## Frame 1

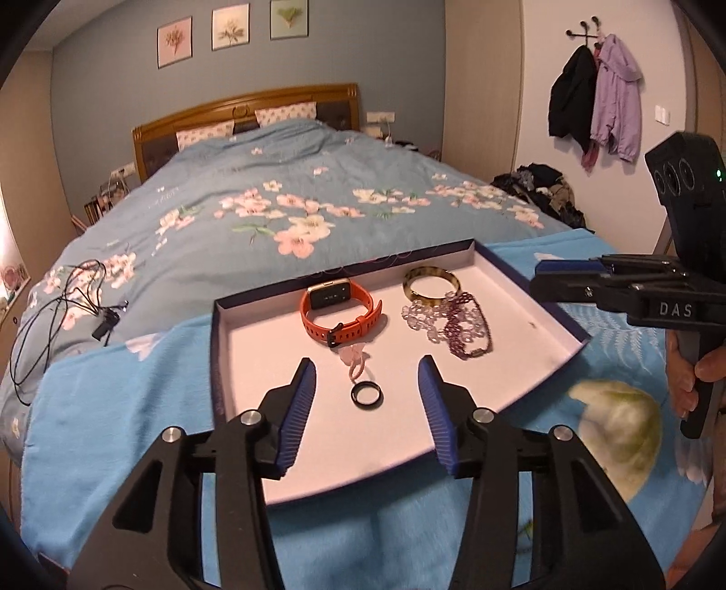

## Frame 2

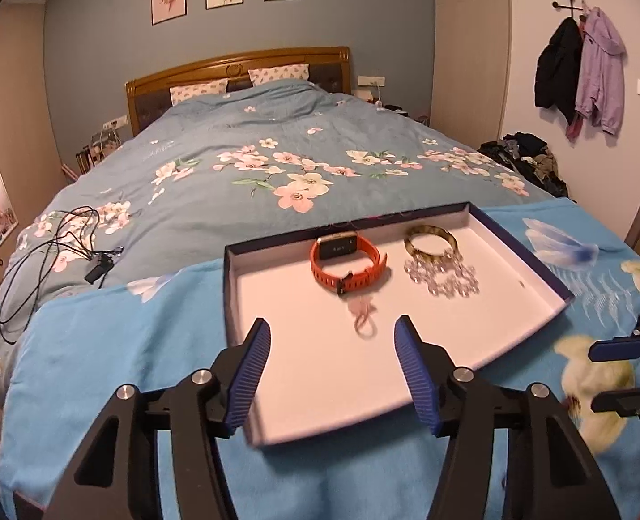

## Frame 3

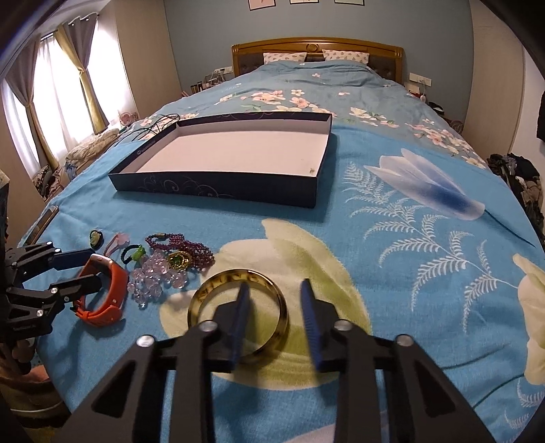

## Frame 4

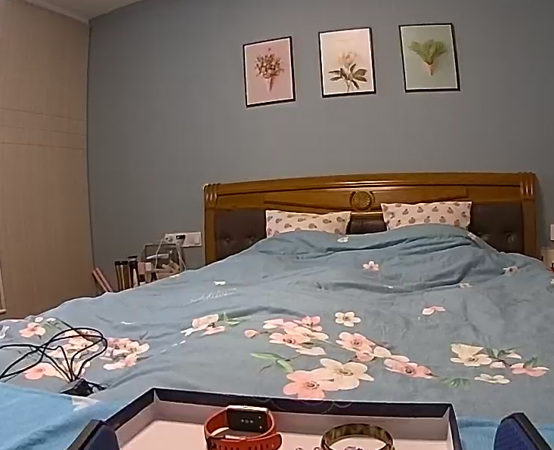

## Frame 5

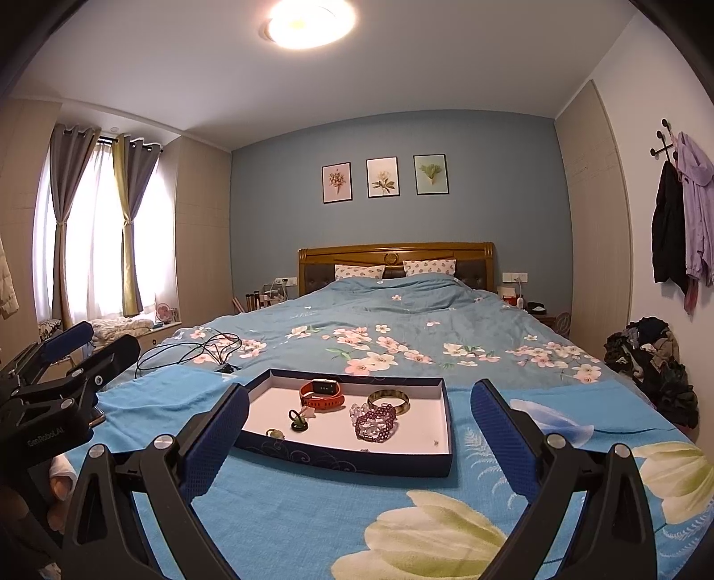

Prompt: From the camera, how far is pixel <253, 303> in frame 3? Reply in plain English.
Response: Pixel <253, 303> in frame 3 lies at roughly 0.127 m from the camera.

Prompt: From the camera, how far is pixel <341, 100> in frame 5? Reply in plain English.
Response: Seen from the camera, pixel <341, 100> in frame 5 lies at a depth of 1.967 m.

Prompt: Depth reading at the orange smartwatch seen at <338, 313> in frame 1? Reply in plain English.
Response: The camera sees the orange smartwatch seen at <338, 313> in frame 1 at a depth of 0.263 m.

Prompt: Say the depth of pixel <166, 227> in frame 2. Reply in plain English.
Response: The z-distance from the camera to pixel <166, 227> in frame 2 is 0.435 m.

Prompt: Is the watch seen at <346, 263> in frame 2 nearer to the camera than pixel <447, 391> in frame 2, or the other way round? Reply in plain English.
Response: Of pixel <447, 391> in frame 2 and the watch seen at <346, 263> in frame 2, the lower depth value goes to pixel <447, 391> in frame 2.

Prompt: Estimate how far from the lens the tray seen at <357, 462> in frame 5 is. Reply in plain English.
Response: The range from the camera to the tray seen at <357, 462> in frame 5 is 0.245 m.

